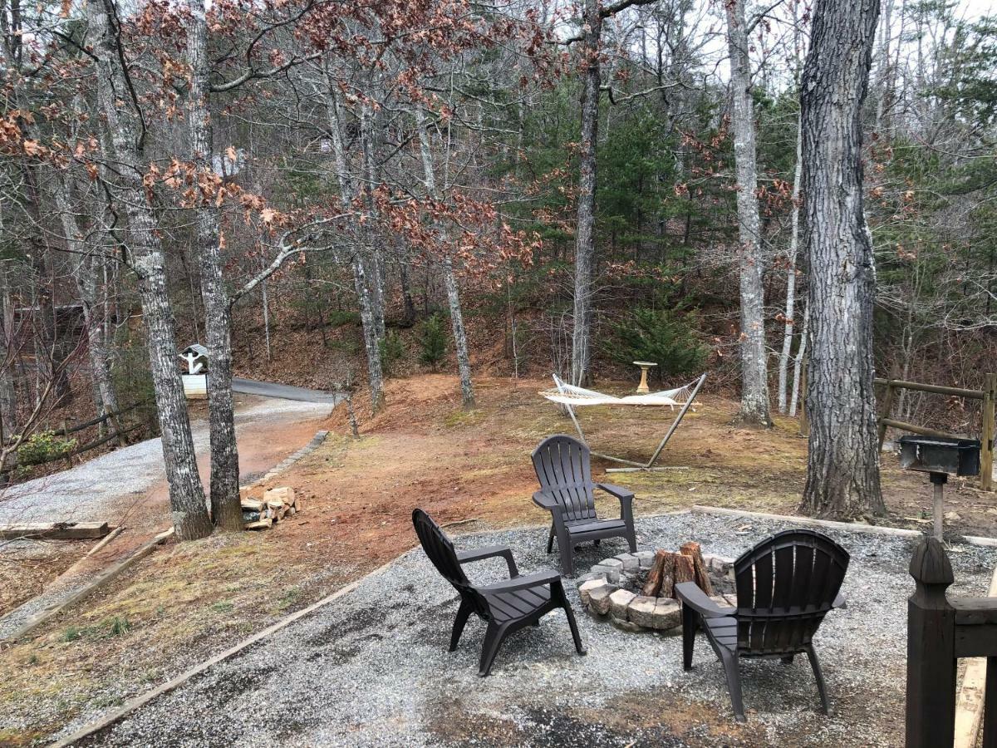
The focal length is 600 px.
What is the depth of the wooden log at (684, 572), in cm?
321.9
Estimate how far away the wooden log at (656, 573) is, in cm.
330.5
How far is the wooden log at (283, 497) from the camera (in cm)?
659.4
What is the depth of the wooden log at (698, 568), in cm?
322.7
